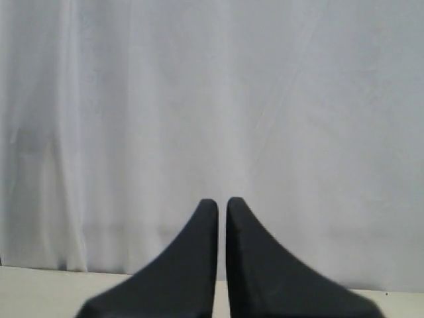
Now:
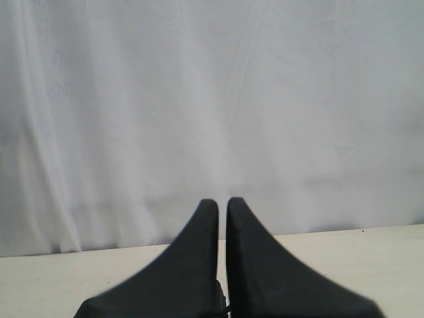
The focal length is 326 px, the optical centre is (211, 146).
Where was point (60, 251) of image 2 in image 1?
[66, 268]
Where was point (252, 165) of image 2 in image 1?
[274, 207]
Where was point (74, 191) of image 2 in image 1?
[90, 209]
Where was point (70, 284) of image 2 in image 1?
[71, 307]
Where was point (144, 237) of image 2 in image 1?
hidden
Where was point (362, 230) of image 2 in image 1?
[385, 293]
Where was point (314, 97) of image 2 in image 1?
[347, 145]
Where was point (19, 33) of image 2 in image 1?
[62, 49]
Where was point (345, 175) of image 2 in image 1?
[373, 231]
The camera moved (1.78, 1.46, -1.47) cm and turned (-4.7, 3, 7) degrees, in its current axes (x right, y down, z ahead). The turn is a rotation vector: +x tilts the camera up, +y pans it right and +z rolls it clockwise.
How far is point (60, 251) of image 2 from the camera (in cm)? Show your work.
Match in image 1: (66, 268)
Lens distortion: small
With the camera's turn undone = (66, 268) rotated by (4.7, -3, -7) degrees = (64, 258)
Disparity in y = 258 − 251 = 7 px, too small to triangulate
Depth by eye ≈ 89.1 cm
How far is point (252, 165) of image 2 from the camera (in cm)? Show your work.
Match in image 1: (274, 207)
Lens distortion: small
With the camera's turn undone = (274, 207) rotated by (4.7, -3, -7) degrees = (261, 172)
Disparity in x = 261 − 252 = 9 px, too small to triangulate
Depth by eye ≈ 73.8 cm
